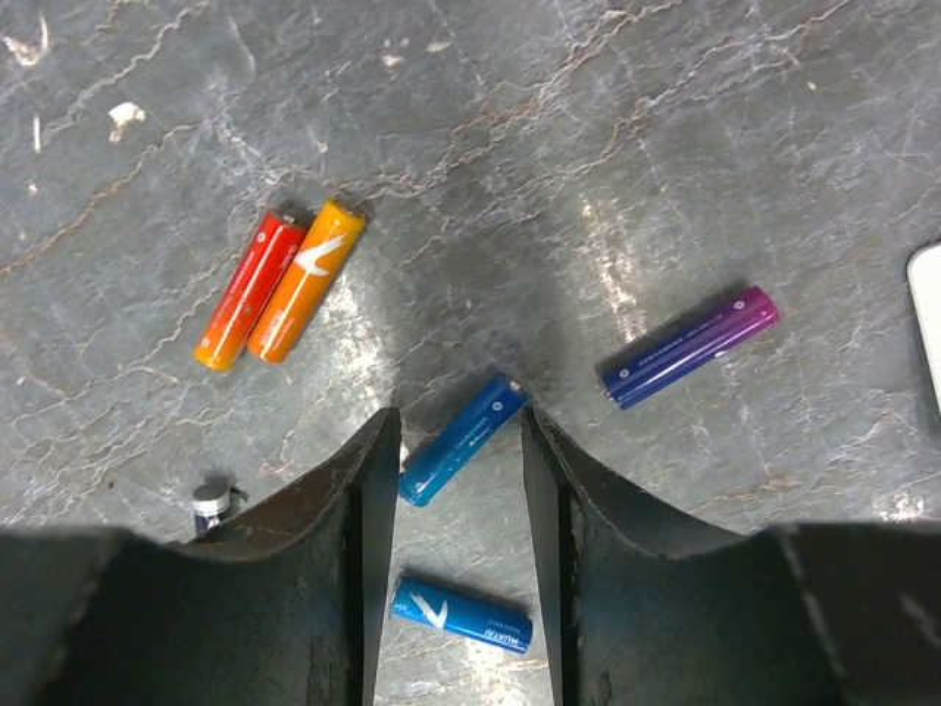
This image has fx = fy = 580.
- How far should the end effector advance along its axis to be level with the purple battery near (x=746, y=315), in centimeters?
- It's 1.0cm.
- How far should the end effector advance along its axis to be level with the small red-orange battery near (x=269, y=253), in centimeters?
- It's 2.2cm.
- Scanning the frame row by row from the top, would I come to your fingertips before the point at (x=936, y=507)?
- Yes.
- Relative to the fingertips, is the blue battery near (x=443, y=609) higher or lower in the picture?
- In the picture, the blue battery near (x=443, y=609) appears lower than the fingertips.
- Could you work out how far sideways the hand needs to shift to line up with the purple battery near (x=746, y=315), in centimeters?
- About 6.7cm to the right.
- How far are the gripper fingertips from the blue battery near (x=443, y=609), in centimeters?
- That's about 5.8cm.
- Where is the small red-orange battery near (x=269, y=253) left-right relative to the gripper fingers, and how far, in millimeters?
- Around 43mm to the left.
